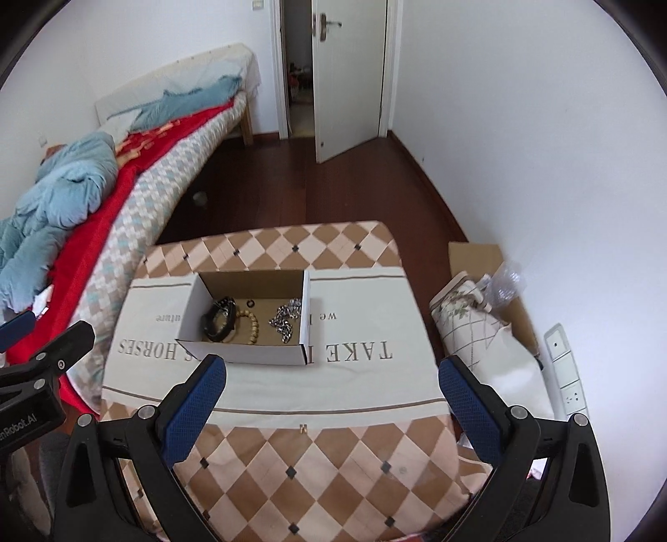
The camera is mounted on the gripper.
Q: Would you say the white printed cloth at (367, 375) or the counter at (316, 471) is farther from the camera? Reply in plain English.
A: The white printed cloth is farther.
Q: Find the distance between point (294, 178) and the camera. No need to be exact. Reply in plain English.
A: Maybe 1.50 m.
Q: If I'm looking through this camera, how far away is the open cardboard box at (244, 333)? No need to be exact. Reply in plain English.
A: Roughly 0.38 m.
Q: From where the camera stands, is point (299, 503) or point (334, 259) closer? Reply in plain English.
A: Point (299, 503) is nearer.
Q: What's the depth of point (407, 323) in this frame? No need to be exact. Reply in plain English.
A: Approximately 0.39 m.
